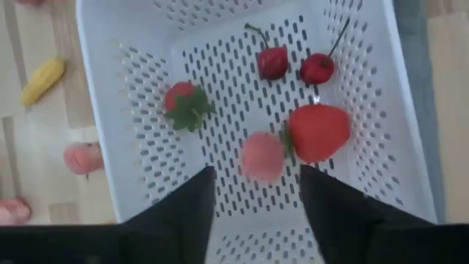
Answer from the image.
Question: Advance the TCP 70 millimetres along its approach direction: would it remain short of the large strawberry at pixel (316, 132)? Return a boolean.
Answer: False

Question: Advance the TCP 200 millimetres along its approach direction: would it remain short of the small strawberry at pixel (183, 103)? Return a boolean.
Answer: False

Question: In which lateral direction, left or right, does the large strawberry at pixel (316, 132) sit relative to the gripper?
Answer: Right

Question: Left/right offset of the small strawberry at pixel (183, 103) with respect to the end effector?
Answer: 49 millimetres left

